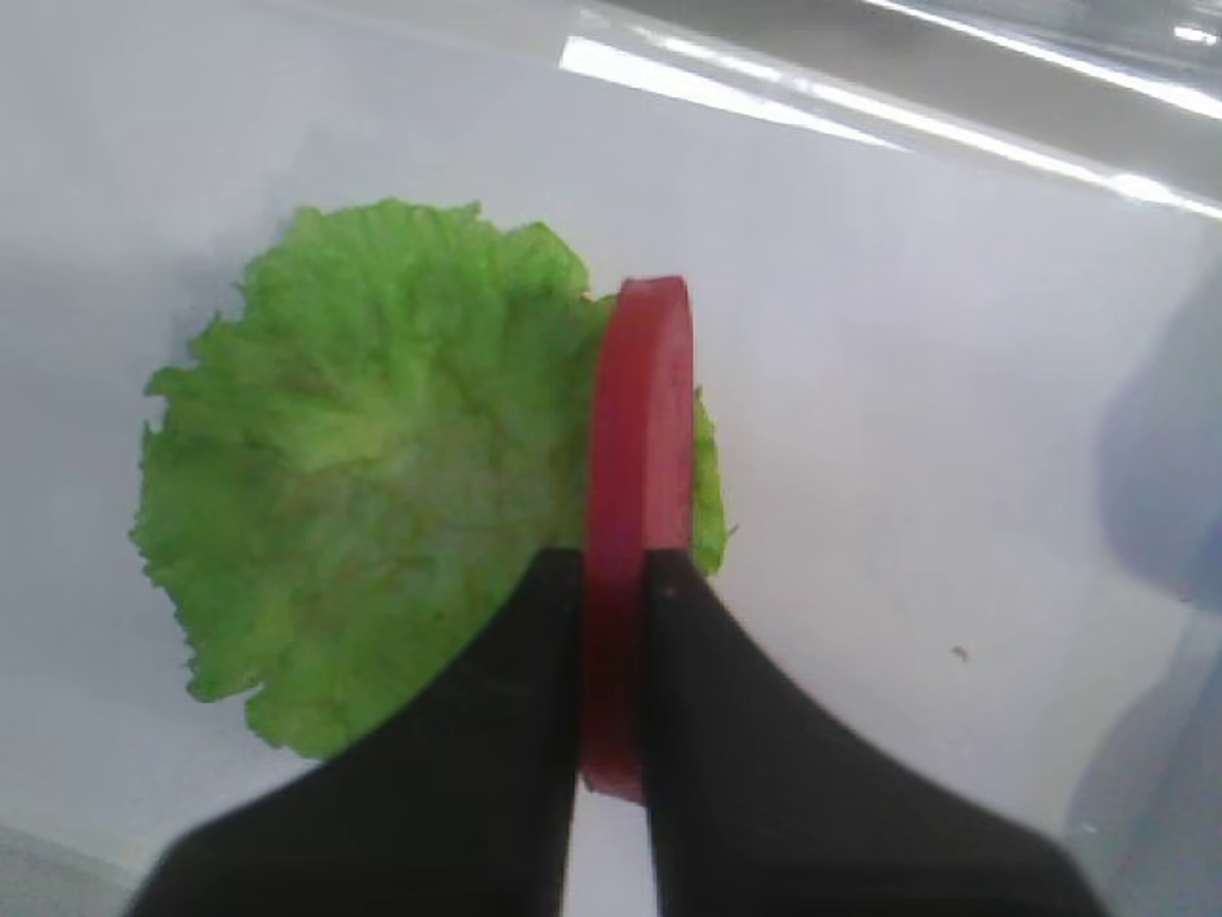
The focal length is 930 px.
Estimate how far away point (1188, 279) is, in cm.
19.4
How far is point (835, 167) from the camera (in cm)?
19.5
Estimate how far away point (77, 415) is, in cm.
21.9
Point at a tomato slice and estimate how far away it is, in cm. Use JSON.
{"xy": [638, 478], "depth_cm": 11.2}
